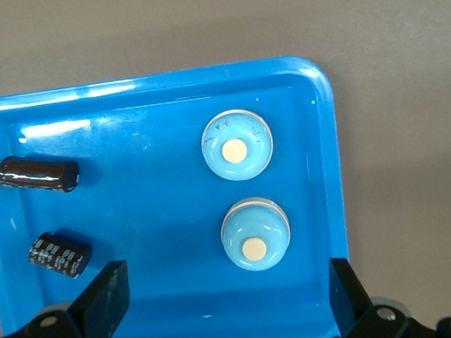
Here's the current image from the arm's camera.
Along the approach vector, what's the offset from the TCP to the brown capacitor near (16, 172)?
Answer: 0.145 metres.
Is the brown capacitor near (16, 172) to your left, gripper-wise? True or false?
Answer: True.
